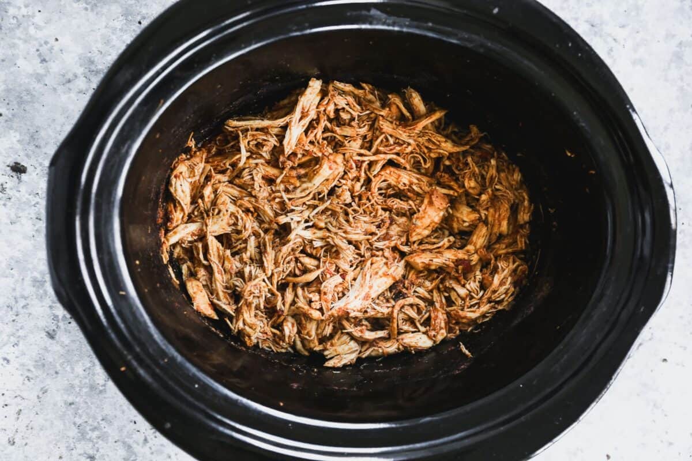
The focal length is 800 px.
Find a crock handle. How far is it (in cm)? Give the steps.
Pixel: (668, 196)
Edge pixels: (631, 107), (661, 305)
Span in the image = √((661 - 631)² + (305 - 107)²) = 200 px
True span ≈ 10.5 cm
Depth = focal length × true span / span in the image = 800 × 10.5 / 200 = 42.0 cm
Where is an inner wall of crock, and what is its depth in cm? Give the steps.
Pixel: (464, 102)
Edge pixels: (125, 227), (602, 223)
Span in the image = √((602 - 125)² + (227 - 223)²) = 477 px
True span ≈ 27.2 cm
Depth = focal length × true span / span in the image = 800 × 27.2 / 477 = 45.6 cm
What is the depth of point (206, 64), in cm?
40.7
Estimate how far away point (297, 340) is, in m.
0.49
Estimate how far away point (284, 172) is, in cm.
47.9
